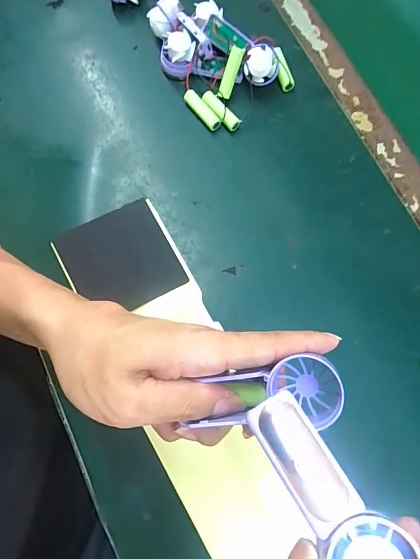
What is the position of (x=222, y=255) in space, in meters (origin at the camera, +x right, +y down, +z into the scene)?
(0.013, -0.025, 0.380)

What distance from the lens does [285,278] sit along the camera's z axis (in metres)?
0.375

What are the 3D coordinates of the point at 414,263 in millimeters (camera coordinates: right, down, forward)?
(210, -16, 382)

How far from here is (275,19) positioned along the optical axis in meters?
0.459

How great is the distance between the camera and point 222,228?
388mm

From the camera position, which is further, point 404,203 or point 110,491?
point 404,203

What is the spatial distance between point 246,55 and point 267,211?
171 mm

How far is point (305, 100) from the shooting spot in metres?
0.432

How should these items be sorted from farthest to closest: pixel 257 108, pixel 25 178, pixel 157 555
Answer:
1. pixel 257 108
2. pixel 25 178
3. pixel 157 555

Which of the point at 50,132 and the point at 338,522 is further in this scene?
the point at 50,132

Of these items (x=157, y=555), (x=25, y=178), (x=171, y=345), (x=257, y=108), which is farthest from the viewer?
(x=257, y=108)

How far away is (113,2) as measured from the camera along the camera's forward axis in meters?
0.461

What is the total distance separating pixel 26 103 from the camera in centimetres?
42.8

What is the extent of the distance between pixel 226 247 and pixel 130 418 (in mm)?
226

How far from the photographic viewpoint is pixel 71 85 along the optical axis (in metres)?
0.437

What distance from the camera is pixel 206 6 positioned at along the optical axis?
42.4cm

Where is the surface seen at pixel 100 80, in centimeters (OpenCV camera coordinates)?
(-12.8, -23.4, 43.6)

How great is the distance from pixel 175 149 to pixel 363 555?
0.378 meters

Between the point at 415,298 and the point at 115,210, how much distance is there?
316 mm

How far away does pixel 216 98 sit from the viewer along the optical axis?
1.368 ft

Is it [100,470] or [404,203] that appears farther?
[404,203]

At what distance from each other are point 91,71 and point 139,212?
197 millimetres

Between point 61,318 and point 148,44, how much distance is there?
37.7 cm
